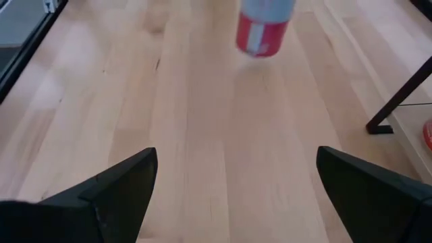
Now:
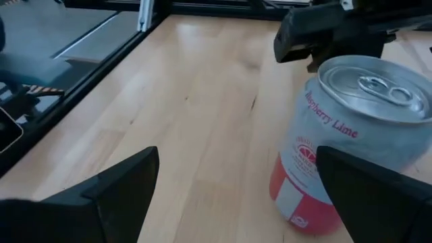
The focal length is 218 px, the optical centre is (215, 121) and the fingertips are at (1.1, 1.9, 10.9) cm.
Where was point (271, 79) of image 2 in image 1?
[173, 39]
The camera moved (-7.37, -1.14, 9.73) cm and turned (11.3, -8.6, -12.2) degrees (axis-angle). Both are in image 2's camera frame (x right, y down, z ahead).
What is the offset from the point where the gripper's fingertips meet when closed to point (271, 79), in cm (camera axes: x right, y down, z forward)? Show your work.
Match in image 1: (173, 39)
Lens distortion: small
With the camera's turn undone = (173, 39) rotated by (-11.3, 8.6, 12.2) degrees = (220, 83)
Shift in x = 220 - 271 = -51 px
Pixels from centre = 220 - 215 = 5 px
Depth = (focal length × move right - pixels from centre × move ahead) / shift = (218 × (-7.37) - 5 × 9.73) / (-51) = (-1606.66 - 48.65) / (-51) = -1655.31 / (-51) = 32.5 cm
Right of the camera = (x - centre x) × depth / focal length = (271 - 215) × 32.5 / 218 = 8.3 cm
Down from the camera = (y - centre y) × depth / focal length = (79 - 121) × 32.5 / 218 = -6.3 cm
Offset = (right, down, depth) - fingertips = (8.3, -6.3, 32.5) - (1.1, 1.9, 10.9) = (7.2, -8.2, 21.6) cm
Between the fingers? no
